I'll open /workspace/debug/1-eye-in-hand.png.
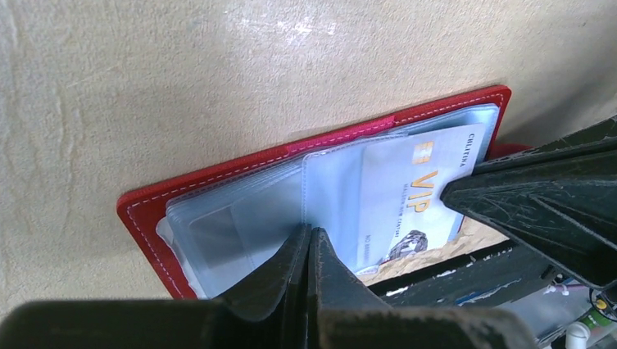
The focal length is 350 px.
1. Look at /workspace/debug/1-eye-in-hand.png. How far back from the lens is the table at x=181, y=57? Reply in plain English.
That's 94 millimetres.
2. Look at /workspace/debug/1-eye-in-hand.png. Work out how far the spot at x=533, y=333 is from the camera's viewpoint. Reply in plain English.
I'd say 604 millimetres.
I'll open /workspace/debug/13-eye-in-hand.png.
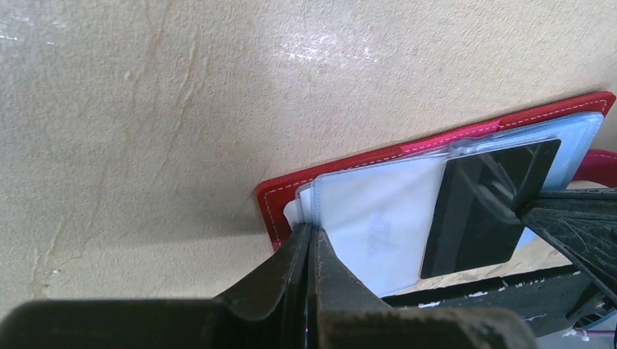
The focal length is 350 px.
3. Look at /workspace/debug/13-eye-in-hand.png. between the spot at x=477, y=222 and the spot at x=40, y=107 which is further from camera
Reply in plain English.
The spot at x=477, y=222 lies farther out.
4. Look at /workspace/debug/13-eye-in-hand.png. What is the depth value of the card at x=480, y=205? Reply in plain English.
Looks like 162 millimetres.
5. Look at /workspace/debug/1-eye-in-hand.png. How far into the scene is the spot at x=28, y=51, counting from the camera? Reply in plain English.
82 millimetres.
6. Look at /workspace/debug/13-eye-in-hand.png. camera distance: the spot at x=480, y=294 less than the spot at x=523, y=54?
No.
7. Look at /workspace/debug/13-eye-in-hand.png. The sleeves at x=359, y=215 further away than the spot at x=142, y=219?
Yes.
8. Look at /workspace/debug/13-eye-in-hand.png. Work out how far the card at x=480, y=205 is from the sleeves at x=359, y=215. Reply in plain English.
Close to 62 millimetres.
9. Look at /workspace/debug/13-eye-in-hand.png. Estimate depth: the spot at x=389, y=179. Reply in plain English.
It's 141 millimetres away.
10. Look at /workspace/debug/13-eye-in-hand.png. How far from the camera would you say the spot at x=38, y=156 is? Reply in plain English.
Close to 101 millimetres.
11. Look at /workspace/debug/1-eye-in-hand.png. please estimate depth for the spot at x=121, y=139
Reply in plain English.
The depth is 103 millimetres.
